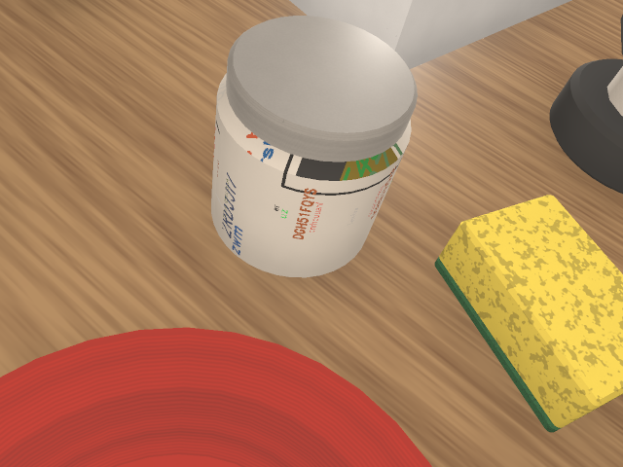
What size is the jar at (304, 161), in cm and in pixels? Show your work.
True span ≈ 11.8 cm
Endpoints: (285, 275), (330, 19)
Apparent span = sqrt((330 - 285)^2 + (275 - 19)^2) = 260 px
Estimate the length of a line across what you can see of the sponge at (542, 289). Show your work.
True span ≈ 9.7 cm
Endpoints: (490, 213), (615, 397)
Apparent span = sqrt((615 - 490)^2 + (397 - 213)^2) = 222 px
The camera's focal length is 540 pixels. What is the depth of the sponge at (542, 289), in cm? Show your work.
Distance from the camera = focal length * true span / apparent span = 540 * 9.7 / 222 = 23.6 cm
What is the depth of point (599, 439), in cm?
24.7
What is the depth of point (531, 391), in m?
0.25
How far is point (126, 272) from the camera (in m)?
0.25
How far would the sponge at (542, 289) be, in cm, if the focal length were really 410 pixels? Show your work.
Distance from the camera = focal length * true span / apparent span = 410 * 9.7 / 222 = 17.9 cm
